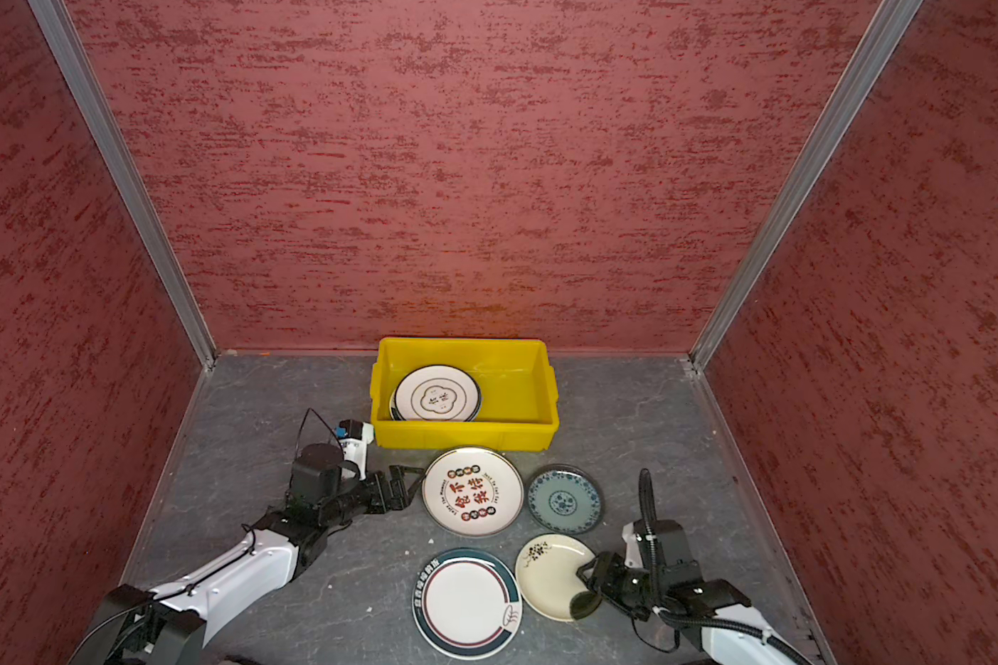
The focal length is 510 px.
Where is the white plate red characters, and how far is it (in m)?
(469, 491), 1.004 m
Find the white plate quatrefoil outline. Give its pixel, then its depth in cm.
(425, 393), 112.0 cm
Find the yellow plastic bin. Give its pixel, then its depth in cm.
(518, 410), 113.8 cm
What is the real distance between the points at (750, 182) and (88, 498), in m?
1.296
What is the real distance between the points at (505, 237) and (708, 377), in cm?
65.1
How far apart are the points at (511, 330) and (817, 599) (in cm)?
78.8
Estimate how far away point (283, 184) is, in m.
0.955
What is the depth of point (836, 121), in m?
0.852
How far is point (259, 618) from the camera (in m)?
0.850
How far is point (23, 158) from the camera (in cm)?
71.2
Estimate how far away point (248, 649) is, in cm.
82.2
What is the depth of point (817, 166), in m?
0.912
